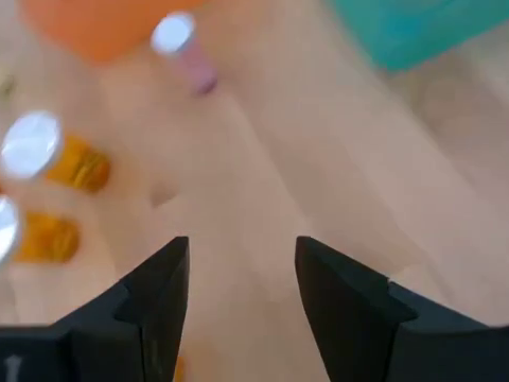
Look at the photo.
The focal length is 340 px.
What would it take, sideways and vertically, for the arm to point at the teal bin at (404, 30)? Use m. Reply in plain English. To aim the arm at the teal bin at (404, 30), jog it 0.095 m right and 0.074 m up.
Tell me the along-axis distance from the gripper's tips to the orange bin at (98, 28). Use m. Reply in plain English. The approach-axis offset between the TCP and the orange bin at (98, 28) is 0.199 m.
gripper to the orange bin at (98, 28): go left or go right? Reply in plain English. In this image, the orange bin at (98, 28) sits on the gripper's left.
